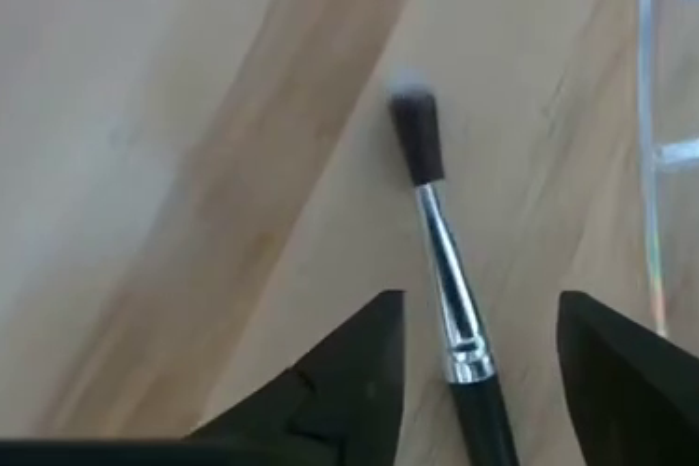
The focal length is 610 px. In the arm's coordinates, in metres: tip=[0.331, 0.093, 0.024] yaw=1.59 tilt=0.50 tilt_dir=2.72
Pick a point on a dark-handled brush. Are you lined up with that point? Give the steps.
Dark-handled brush: pixel (446, 278)
Where the gripper would land: (440, 311)
Gap right in the image ≈ 0.001 m
Gap up in the image ≈ 0.008 m
Image right, in the arm's axes = (cos(yaw), sin(yaw)) = (cos(1.59), sin(1.59)) = (-0.019, 1.000)
Image up, in the arm's axes = (-sin(yaw), cos(yaw)) = (-1.000, -0.019)
Move = gap right · image right + gap up · image up = 0.001 · (-0.019, 1.000) + 0.008 · (-1.000, -0.019) = (-0.008, 0.001) m
Goal = tip + move = (0.331, 0.093) + (-0.008, 0.001) = (0.323, 0.094) m
Length of the move = √((-0.008)² + 0.001²) = 0.008 m
Lined up (within 0.02 m)? 0.008 < 0.02, so yes
